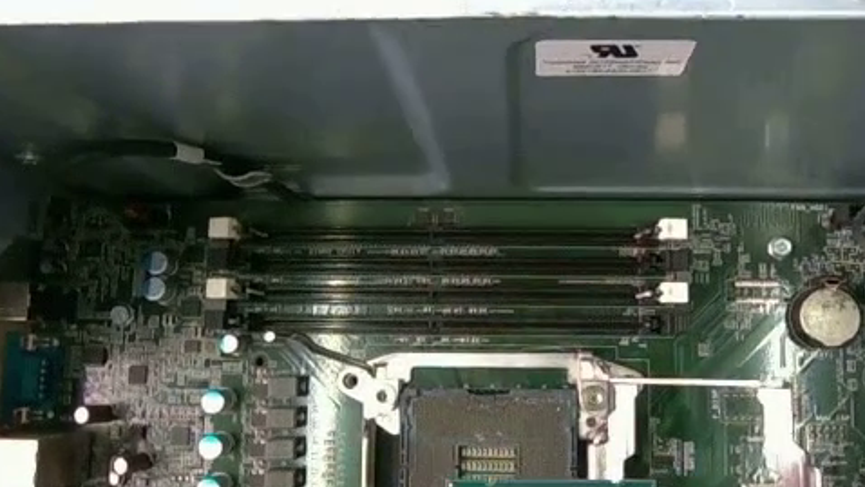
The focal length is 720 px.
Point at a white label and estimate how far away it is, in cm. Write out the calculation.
Pixel: (610, 57)
Edges: (536, 57), (690, 57)
Size in the image = 690 - 536 = 154 px
Physical size ≈ 3.0 cm
Depth = focal length · physical size / size in the image = 720 · 3.0 / 154 = 14.0 cm
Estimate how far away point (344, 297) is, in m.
0.248
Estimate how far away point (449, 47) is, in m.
0.137
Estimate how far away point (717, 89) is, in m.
0.156
